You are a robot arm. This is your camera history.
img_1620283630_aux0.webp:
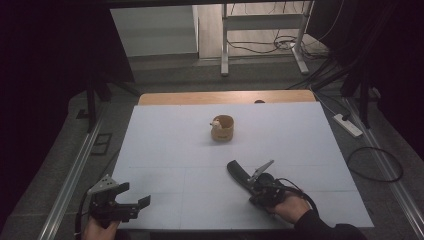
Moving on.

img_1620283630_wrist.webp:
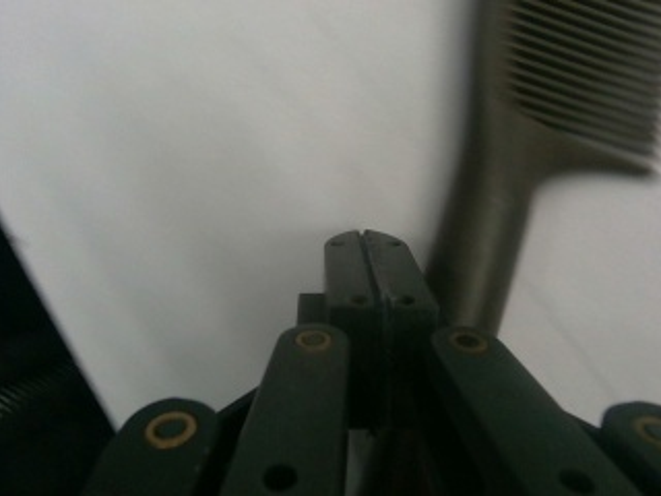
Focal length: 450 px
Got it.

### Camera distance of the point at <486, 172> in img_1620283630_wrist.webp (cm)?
11.0

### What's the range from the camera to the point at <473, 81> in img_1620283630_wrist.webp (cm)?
11.2

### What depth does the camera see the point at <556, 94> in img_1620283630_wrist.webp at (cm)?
10.7

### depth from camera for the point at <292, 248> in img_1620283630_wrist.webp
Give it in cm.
11.7

